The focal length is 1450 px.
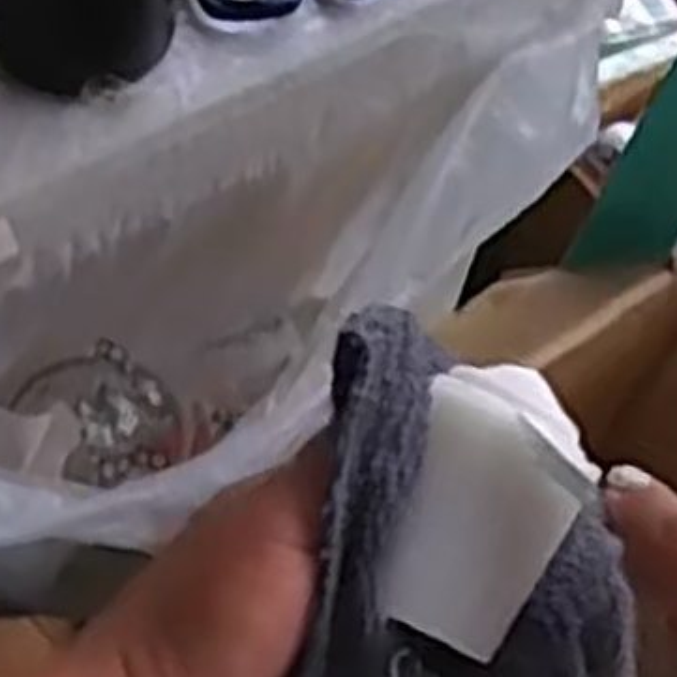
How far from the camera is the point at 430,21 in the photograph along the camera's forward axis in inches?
20.10

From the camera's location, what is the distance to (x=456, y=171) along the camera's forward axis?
0.526 meters

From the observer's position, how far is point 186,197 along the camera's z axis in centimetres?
49.7

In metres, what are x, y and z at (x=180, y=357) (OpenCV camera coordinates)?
(-0.073, 0.008, 0.678)

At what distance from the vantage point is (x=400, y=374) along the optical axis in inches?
14.56

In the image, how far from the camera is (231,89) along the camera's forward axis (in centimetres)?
47.3

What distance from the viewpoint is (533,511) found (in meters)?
0.377

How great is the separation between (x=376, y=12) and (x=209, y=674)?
0.785 ft

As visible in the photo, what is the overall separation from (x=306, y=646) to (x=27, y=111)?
19.6 cm

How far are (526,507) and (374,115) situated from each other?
202 millimetres

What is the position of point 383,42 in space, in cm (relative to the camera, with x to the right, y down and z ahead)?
(1.6, -10.4, 50.2)

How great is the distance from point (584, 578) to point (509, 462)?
0.172ft

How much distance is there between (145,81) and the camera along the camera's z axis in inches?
18.46

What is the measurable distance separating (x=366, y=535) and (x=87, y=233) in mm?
162

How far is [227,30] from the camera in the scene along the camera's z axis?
1.595 ft

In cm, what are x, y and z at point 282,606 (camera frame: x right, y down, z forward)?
(-1.4, 6.5, 36.7)

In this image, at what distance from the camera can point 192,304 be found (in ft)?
2.200
